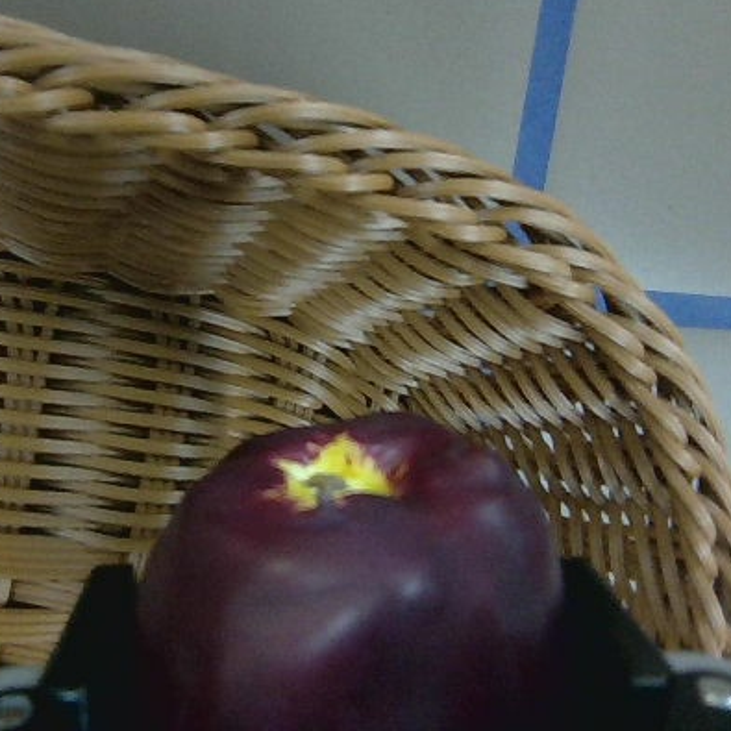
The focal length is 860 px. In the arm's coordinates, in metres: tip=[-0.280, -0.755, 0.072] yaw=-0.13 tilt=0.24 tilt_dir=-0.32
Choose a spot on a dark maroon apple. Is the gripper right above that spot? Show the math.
Dark maroon apple: at (356, 574)
Where the gripper would land: (263, 485)
Error right in the picture ≈ -0.009 m (measured in the arm's xy plane; from this camera angle, the point appears right of the landing spot)
Error up in the picture ≈ 0.024 m (measured in the arm's xy plane; from this camera angle, the point appears below the landing spot)
Picture right, in the arm's axes = (cos(yaw), sin(yaw)) = (cos(-0.13), sin(-0.13)) = (0.992, -0.130)
Picture up, in the arm's axes = (-sin(yaw), cos(yaw)) = (0.130, 0.992)
Move = error right × picture right + error up × picture up = -0.009 × (0.992, -0.130) + 0.024 × (0.130, 0.992) = (-0.006, 0.025) m
New position = tip + move = (-0.280, -0.755) + (-0.006, 0.025) = (-0.286, -0.730) m
Length of the move = √((-0.006)² + 0.025²) = 0.026 m
Lined up (within 0.02 m)? 0.026 ≥ 0.02, so no
